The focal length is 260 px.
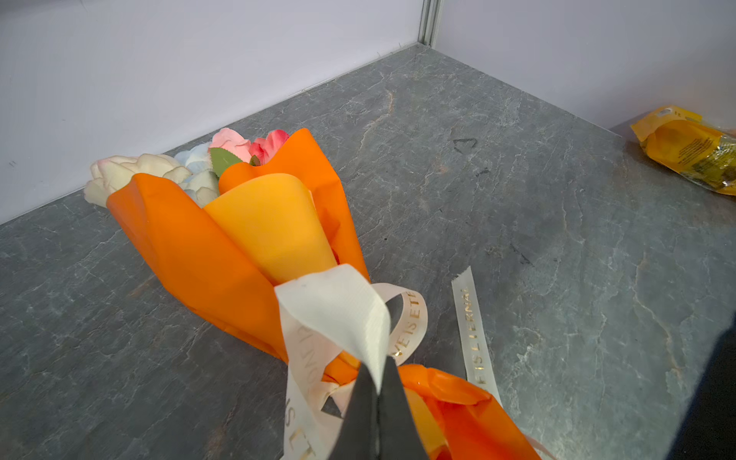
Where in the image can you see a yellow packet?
(689, 151)

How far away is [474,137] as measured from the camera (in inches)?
17.23

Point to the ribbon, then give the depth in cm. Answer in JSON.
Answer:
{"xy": [473, 331], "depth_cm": 26.1}

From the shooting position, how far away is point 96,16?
295 millimetres

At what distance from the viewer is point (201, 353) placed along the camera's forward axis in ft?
0.79

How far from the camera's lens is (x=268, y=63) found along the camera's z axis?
0.45 metres

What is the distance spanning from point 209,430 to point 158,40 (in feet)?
1.42

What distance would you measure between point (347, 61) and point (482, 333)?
0.55m

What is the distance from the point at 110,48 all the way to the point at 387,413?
477 millimetres

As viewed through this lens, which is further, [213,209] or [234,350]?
[234,350]

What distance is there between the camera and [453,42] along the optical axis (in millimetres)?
639

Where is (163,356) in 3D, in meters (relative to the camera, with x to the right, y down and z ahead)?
(-0.193, 0.112, 0.238)

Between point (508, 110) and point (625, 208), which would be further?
point (508, 110)

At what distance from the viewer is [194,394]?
222 millimetres

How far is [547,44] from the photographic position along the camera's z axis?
20.62 inches

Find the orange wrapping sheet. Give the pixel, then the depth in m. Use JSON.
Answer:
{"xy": [187, 246], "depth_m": 0.194}

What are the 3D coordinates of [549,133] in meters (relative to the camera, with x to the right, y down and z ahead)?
(0.310, -0.153, 0.454)

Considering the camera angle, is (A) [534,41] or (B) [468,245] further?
(A) [534,41]

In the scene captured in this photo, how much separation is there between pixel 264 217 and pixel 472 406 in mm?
205

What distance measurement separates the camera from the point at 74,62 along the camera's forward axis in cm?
30.1
